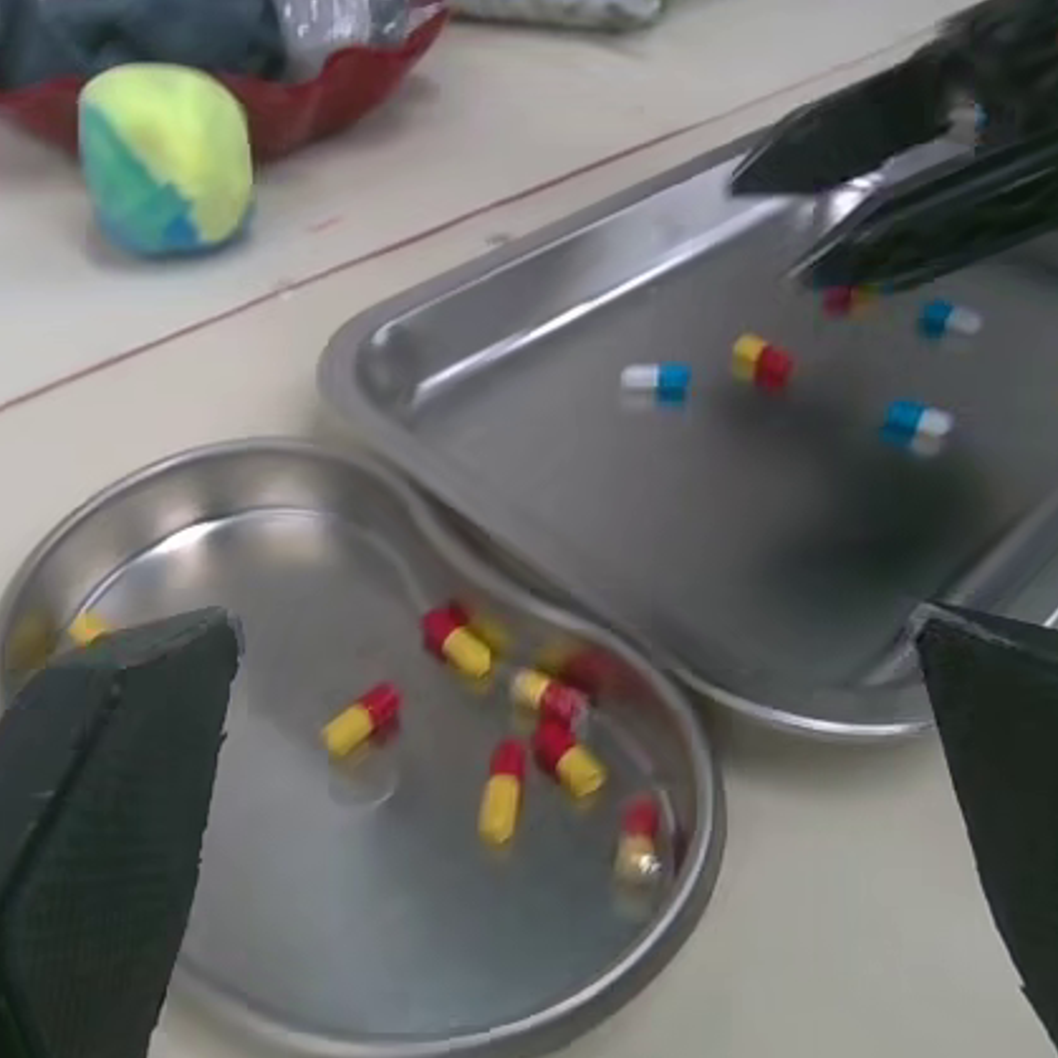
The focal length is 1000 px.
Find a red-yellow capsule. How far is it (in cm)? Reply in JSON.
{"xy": [503, 789], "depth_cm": 20.9}
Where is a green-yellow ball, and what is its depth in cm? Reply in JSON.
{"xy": [167, 162], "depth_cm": 35.2}
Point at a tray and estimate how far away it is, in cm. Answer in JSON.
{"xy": [364, 938], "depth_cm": 19.2}
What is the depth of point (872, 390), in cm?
32.4
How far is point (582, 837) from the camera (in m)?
0.204
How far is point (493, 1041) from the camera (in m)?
0.162
